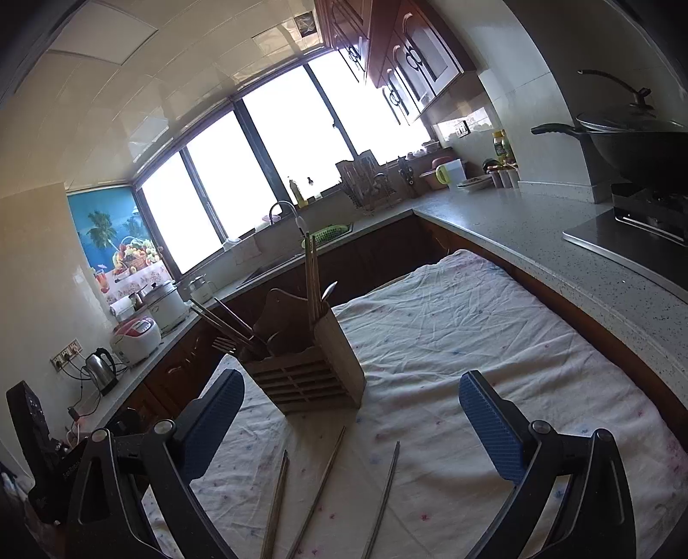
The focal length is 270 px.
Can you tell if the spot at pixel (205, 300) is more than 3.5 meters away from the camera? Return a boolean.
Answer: false
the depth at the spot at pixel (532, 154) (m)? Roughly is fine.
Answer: I'd estimate 0.6 meters.
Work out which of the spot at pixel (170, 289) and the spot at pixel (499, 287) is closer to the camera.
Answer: The spot at pixel (499, 287) is closest.
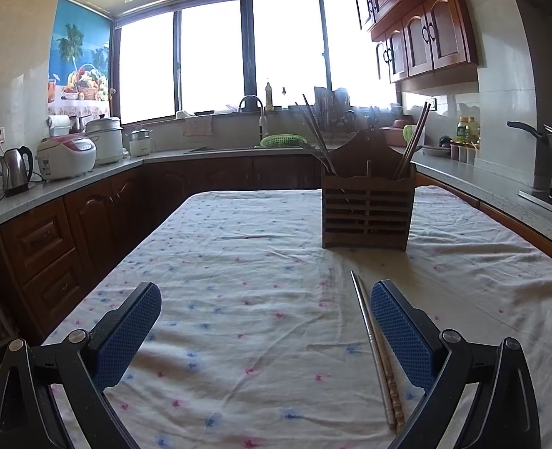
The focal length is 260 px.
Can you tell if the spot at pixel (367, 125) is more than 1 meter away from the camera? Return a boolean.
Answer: true
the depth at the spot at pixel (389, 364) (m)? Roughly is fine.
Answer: I'd estimate 0.2 meters.
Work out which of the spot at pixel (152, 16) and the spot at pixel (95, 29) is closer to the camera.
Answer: The spot at pixel (95, 29) is closest.
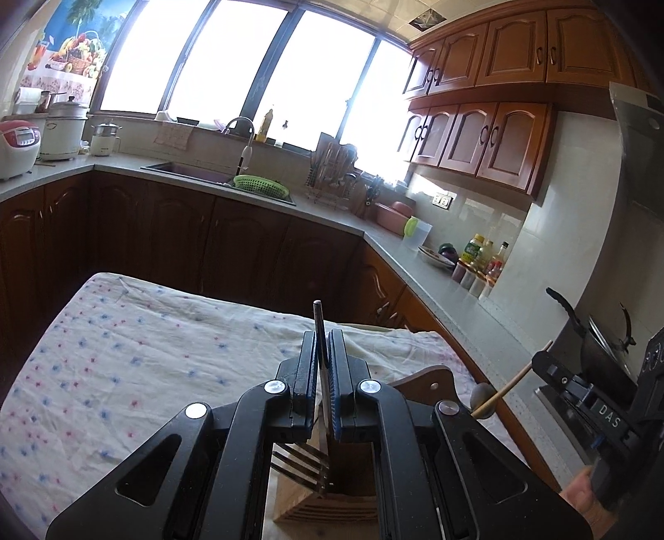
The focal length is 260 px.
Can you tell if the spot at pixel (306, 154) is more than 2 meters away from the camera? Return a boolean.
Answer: false
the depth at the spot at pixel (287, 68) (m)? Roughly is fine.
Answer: I'd estimate 1.4 meters.
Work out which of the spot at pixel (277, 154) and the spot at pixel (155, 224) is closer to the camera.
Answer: The spot at pixel (155, 224) is closest.
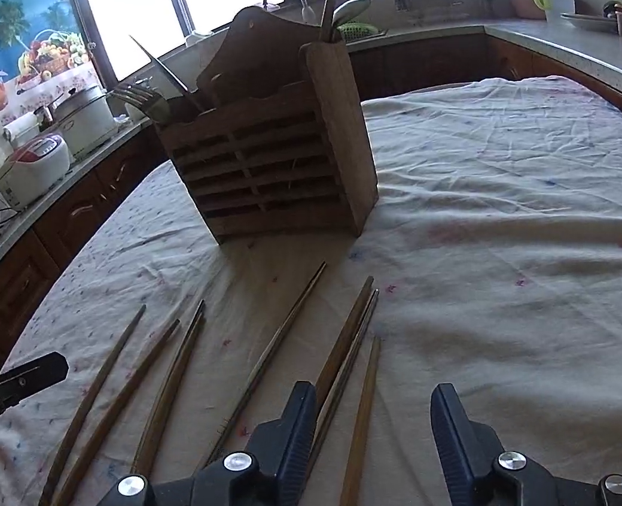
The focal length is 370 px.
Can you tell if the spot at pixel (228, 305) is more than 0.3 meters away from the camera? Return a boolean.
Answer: false
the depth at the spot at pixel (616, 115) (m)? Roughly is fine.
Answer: I'd estimate 0.3 meters.
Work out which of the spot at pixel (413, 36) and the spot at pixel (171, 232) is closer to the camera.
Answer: The spot at pixel (171, 232) is closest.
